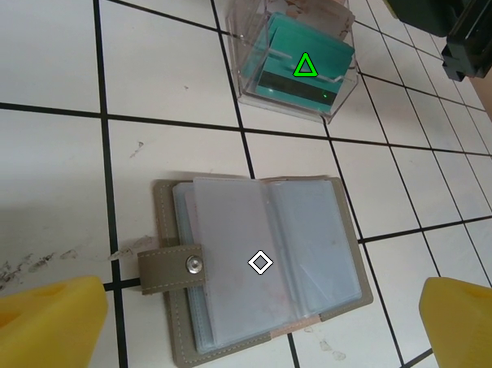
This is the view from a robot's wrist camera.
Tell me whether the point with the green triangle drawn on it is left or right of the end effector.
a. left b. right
b
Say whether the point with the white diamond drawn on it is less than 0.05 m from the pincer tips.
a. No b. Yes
a
